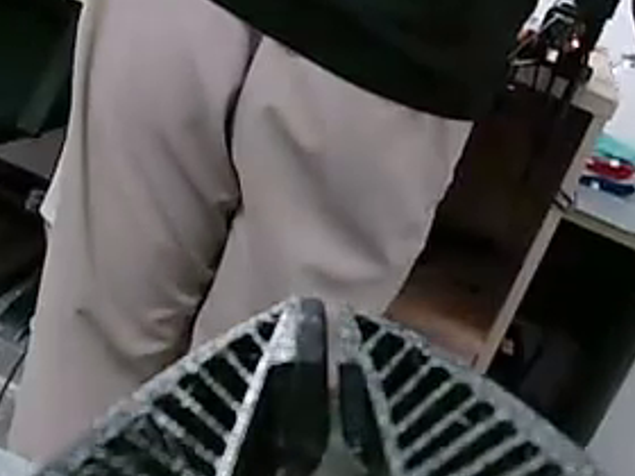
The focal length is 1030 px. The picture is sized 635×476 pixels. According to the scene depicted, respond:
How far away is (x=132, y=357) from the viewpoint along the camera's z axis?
872mm

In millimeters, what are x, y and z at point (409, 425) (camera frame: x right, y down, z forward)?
(9, 18, 104)

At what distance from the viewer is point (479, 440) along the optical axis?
101mm

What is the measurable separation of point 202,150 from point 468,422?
26.56 inches

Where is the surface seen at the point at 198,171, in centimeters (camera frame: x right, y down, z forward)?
(-8.9, -5.0, 77.6)

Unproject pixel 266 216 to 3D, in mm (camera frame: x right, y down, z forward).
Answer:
(-38, -16, 771)

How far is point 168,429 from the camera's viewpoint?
0.346 feet

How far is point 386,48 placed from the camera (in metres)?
0.685

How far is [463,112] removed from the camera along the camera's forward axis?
739 millimetres

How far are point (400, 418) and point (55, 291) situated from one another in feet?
2.653

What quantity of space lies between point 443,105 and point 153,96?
210 mm

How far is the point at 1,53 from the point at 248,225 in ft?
4.539

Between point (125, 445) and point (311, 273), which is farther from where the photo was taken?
point (311, 273)

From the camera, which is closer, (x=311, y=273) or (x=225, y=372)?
(x=225, y=372)

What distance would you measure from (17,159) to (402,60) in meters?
1.666

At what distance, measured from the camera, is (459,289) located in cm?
136.2

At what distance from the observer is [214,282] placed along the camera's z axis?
2.768 ft

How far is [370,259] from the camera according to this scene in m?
0.786

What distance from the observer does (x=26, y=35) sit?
2.106 meters

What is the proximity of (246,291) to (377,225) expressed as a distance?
0.393 feet
